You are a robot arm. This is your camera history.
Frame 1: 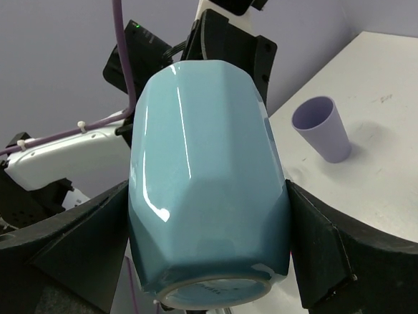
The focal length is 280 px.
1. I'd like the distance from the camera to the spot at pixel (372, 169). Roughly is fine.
Roughly 52 cm
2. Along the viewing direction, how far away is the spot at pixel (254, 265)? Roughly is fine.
Roughly 10 cm
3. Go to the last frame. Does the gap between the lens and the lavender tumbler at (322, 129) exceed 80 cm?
Nope
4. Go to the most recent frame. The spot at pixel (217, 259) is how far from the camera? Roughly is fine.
Roughly 10 cm
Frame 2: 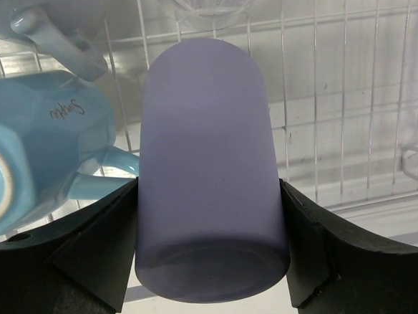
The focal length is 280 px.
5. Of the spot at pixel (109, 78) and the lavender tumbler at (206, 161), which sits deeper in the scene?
The spot at pixel (109, 78)
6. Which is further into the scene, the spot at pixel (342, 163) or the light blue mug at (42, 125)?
The spot at pixel (342, 163)
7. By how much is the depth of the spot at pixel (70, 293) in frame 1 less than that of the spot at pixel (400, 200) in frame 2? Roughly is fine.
18 cm
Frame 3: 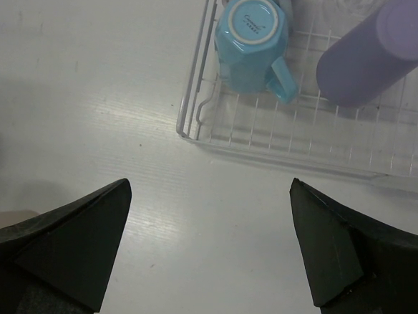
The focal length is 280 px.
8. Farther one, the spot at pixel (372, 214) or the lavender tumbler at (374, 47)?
The spot at pixel (372, 214)
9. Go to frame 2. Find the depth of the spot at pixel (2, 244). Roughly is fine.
Roughly 7 cm
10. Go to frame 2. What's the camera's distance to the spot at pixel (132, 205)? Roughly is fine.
Roughly 13 cm
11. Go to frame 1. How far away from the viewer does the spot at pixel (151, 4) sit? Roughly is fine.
Roughly 65 cm
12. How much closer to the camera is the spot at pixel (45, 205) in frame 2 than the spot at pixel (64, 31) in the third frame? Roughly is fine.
31 cm
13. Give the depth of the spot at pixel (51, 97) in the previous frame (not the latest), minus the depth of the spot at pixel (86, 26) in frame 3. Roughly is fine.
-30 cm
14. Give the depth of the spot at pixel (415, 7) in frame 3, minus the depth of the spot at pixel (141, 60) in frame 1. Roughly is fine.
-7 cm
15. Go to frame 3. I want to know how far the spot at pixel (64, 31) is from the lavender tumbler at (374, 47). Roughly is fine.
Roughly 44 cm
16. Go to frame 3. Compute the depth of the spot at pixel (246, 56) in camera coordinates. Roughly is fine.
Roughly 27 cm
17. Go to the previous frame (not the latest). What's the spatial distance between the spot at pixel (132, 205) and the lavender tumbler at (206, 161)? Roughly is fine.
Roughly 4 cm
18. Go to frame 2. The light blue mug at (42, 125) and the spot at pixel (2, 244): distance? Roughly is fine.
Roughly 7 cm
